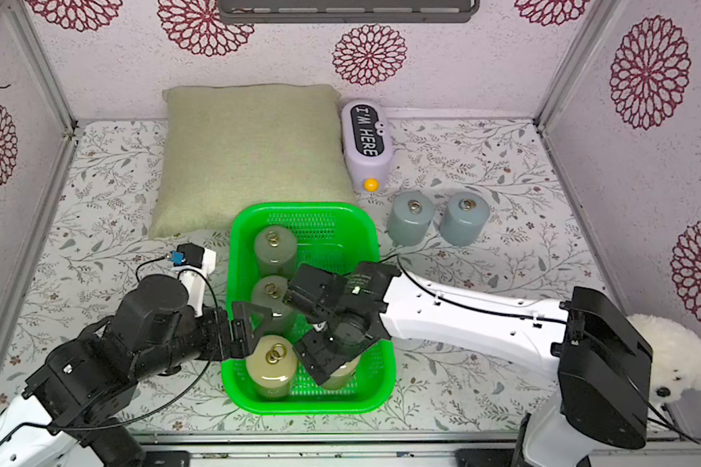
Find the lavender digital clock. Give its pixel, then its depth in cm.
(367, 129), 108.1 cm
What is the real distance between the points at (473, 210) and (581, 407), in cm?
53.0
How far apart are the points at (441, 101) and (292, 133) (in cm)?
45.5
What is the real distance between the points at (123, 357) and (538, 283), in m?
0.793
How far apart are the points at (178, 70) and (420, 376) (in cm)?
81.7
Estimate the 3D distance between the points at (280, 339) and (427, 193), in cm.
49.5
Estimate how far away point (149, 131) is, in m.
1.231
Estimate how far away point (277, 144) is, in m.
1.012
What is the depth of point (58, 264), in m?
0.994
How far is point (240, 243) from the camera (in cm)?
91.6
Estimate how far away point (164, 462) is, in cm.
76.3
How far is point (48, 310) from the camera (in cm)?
93.1
